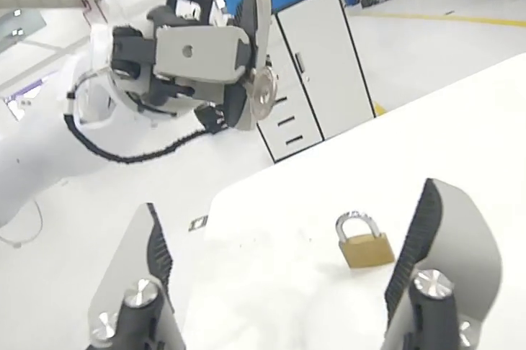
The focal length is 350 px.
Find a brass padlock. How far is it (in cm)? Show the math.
Position in the image: (365, 250)
Edge pixels: (341, 249), (382, 232)
Size in pixels = sqrt((382 - 341)^2 + (249 - 232)^2) = 44 px
Actual size: about 4.0 cm
Depth = focal length * actual size / size in pixels = 350 * 4.0 / 44 = 31.8 cm
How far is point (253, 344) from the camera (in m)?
0.316
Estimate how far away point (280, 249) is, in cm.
41.7
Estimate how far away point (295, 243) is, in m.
0.414
